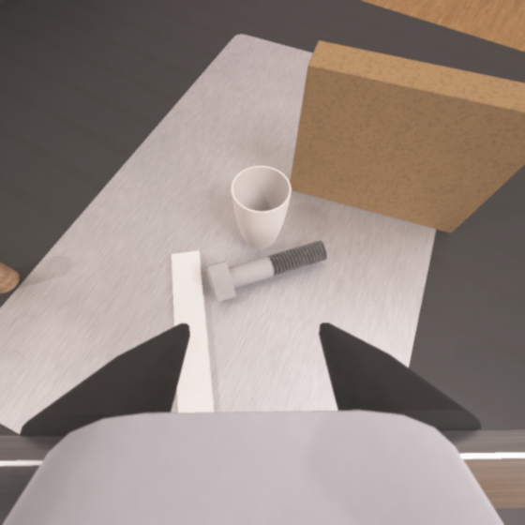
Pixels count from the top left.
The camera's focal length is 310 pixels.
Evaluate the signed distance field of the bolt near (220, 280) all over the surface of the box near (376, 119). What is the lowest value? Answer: ~6 centimeters
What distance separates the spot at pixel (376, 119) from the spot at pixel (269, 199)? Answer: ~11 centimeters
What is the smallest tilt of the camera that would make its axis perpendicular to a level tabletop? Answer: ~27°
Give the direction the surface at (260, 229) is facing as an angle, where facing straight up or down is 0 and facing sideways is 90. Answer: ~86°
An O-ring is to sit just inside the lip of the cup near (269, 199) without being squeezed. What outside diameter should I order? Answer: ~5 centimeters
